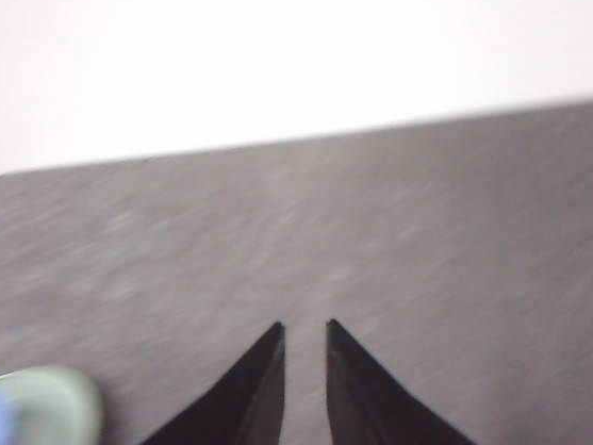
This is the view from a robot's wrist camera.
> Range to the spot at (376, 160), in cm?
Around 68 centimeters
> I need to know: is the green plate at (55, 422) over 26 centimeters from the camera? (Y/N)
Y
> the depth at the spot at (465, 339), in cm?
Around 38 centimeters
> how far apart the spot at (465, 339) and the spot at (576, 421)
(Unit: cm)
Around 9 centimeters
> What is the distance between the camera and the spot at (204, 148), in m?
Around 0.85 meters
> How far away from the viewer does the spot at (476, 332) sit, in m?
Around 0.39 meters
